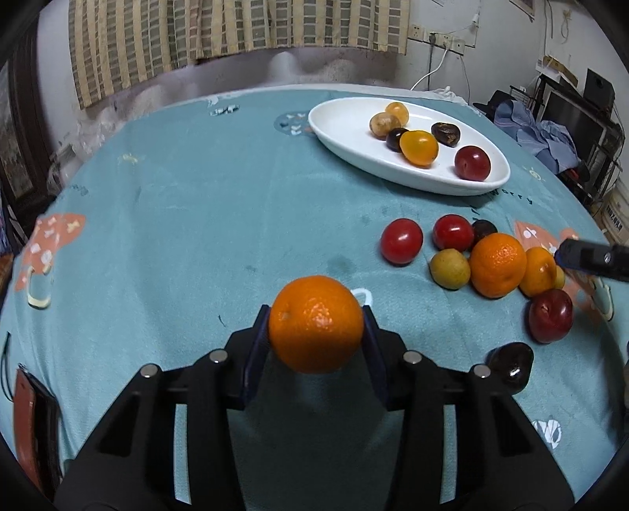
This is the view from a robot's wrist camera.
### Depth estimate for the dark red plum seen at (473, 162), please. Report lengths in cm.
In camera coordinates, the dark red plum seen at (473, 162) has a depth of 19.7 cm.

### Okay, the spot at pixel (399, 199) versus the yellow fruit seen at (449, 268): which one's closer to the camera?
Measured from the camera, the closer of the spot at pixel (399, 199) and the yellow fruit seen at (449, 268) is the yellow fruit seen at (449, 268).

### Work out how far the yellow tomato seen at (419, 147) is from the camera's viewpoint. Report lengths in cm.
The estimated depth of the yellow tomato seen at (419, 147) from the camera is 21.3 cm.

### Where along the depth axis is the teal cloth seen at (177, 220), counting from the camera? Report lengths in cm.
In this image, the depth of the teal cloth seen at (177, 220) is roughly 17.8 cm.

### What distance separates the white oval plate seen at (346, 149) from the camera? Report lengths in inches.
The distance from the camera to the white oval plate seen at (346, 149) is 7.6 in.

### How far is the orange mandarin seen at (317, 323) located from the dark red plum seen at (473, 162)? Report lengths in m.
From the orange mandarin seen at (317, 323) to the dark red plum seen at (473, 162) it is 0.226 m.

